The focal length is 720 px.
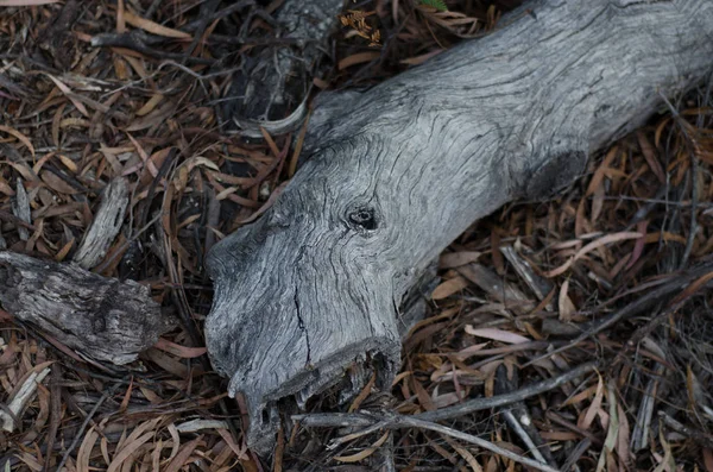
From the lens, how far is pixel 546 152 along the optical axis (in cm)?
276

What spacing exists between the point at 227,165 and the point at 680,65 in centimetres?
189

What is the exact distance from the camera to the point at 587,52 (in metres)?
2.78

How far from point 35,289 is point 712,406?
8.33 ft

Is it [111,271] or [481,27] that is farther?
[481,27]

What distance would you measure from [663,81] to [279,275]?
1.81 metres

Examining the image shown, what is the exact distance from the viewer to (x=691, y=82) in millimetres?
3051

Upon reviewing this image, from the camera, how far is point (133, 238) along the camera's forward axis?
2.60 metres

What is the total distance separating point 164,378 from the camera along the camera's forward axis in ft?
8.18

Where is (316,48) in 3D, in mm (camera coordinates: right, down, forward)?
(-166, -781, 2988)

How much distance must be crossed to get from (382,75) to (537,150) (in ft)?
2.43

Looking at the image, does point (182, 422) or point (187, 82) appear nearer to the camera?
point (182, 422)

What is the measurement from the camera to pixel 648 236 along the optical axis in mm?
3004

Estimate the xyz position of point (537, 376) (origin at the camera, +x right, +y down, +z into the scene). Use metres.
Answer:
(0.71, 0.55, 2.83)

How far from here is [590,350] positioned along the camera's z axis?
2834mm

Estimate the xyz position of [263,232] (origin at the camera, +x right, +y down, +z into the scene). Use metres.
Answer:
(-0.31, -0.01, 2.41)

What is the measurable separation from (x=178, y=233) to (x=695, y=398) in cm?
210

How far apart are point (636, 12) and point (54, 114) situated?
2327 mm

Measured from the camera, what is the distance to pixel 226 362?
89.2 inches

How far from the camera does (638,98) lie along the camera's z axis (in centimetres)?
290

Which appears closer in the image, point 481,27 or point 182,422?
point 182,422
